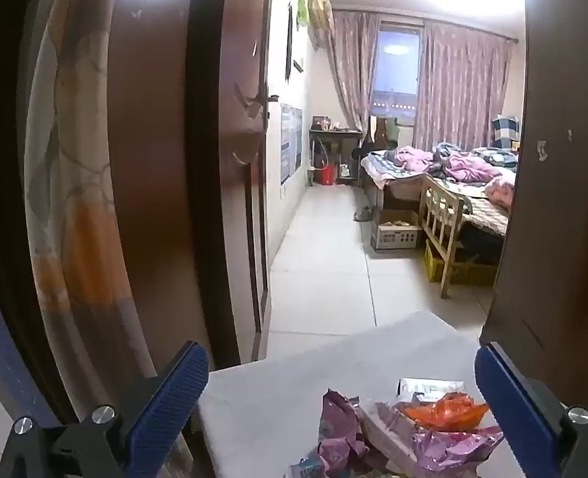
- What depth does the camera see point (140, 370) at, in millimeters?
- 323 millimetres.
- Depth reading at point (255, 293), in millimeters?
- 1094 millimetres.
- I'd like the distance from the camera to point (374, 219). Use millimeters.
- 2303 millimetres.
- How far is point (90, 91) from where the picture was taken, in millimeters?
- 229 millimetres.
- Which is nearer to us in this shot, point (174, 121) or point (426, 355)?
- Point (174, 121).
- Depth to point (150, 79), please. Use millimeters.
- 372 millimetres.
